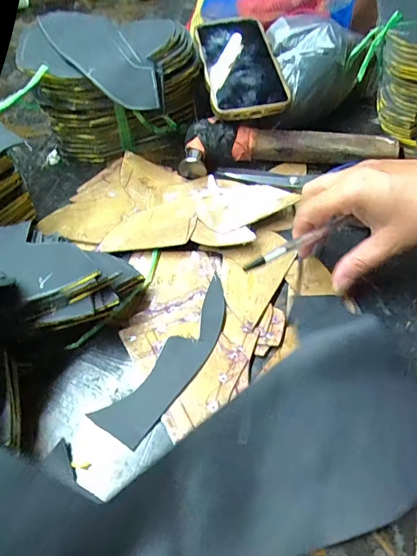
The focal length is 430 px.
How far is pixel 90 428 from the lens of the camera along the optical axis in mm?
319

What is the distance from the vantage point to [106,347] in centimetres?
35.7

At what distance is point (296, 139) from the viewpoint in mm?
443

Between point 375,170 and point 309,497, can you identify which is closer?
point 309,497

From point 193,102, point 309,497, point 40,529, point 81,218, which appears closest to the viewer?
point 40,529

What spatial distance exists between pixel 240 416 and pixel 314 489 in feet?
0.212

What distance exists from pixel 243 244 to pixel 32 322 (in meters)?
0.190

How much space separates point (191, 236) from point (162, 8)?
497 millimetres

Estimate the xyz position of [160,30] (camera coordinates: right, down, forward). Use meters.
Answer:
(-0.051, -0.260, 0.446)

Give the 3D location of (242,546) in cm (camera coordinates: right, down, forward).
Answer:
(2.1, 16.6, 26.5)

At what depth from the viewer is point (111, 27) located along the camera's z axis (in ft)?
1.533

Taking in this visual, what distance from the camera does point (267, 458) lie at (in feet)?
0.927

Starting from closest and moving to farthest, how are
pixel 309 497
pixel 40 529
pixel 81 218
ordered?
pixel 40 529
pixel 309 497
pixel 81 218

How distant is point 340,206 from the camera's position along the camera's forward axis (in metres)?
0.319

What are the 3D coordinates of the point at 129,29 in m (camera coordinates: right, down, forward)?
(-0.083, -0.264, 0.449)

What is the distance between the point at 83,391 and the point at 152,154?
285 mm

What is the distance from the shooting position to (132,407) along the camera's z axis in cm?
32.7

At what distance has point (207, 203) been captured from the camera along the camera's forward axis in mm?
424

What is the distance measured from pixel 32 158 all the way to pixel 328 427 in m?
0.440

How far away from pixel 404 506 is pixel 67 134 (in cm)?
45.9

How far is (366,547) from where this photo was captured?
0.866ft

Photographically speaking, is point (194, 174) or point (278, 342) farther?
point (194, 174)

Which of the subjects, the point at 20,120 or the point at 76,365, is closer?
the point at 76,365
